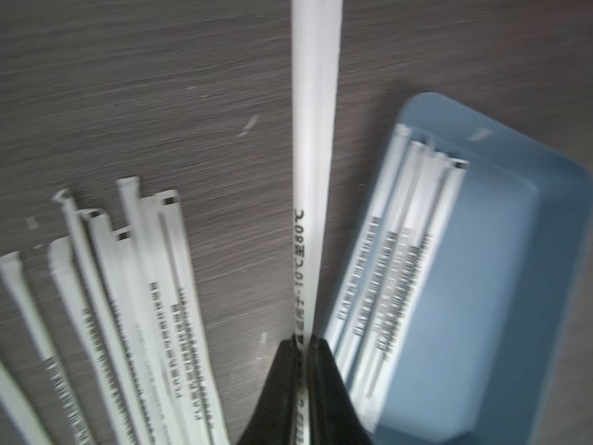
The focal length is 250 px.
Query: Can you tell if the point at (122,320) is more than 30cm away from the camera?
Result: no
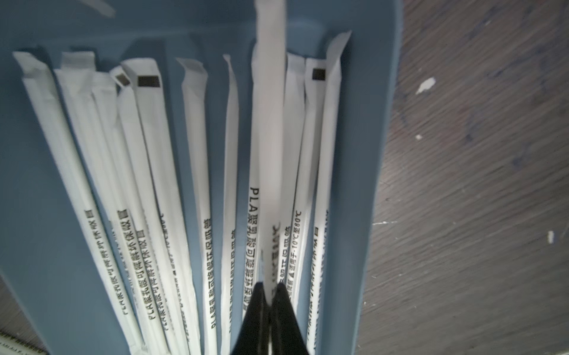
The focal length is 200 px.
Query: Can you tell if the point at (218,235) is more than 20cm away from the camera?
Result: no
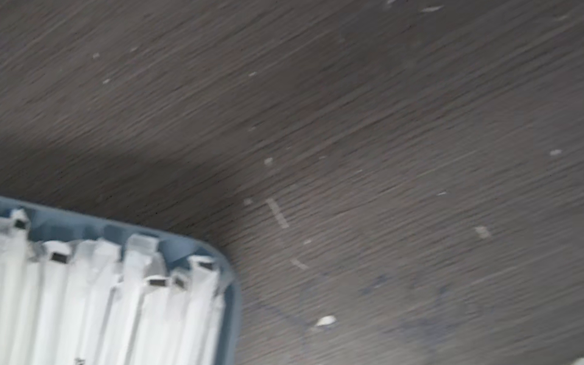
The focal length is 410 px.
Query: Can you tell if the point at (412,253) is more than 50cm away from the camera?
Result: no
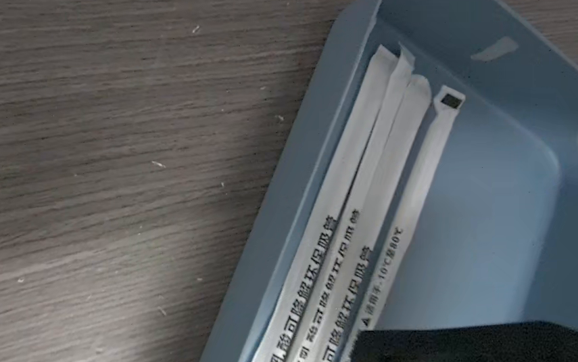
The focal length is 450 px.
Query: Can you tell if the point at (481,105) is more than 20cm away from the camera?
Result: yes
